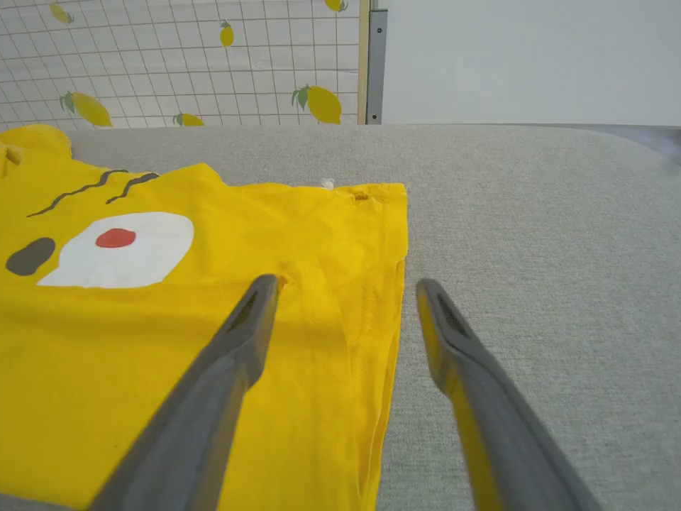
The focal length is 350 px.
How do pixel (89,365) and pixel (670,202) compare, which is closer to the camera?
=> Pixel (89,365).
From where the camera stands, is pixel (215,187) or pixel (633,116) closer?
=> Pixel (215,187).
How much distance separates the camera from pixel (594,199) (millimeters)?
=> About 272 mm.
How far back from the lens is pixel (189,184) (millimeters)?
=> About 255 mm.
